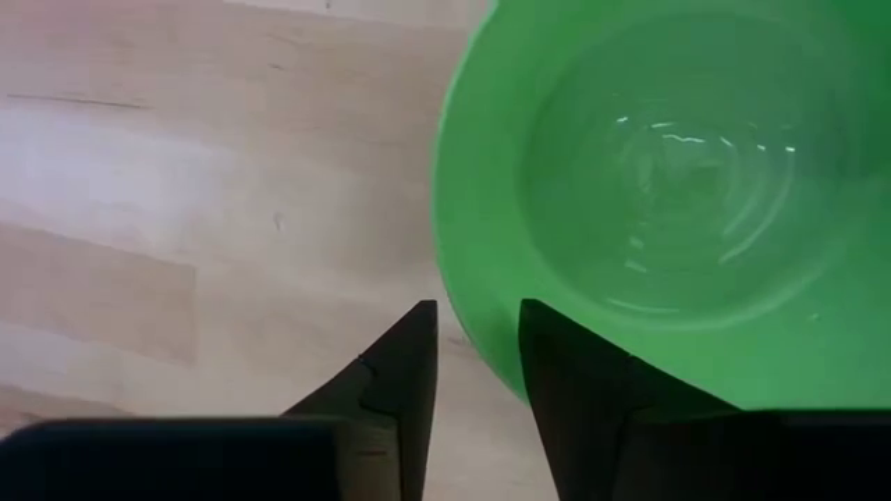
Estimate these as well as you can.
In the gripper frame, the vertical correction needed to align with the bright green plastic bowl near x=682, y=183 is 30 mm up.
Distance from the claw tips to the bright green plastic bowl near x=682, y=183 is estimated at 68 mm.
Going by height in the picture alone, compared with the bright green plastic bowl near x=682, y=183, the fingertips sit lower.
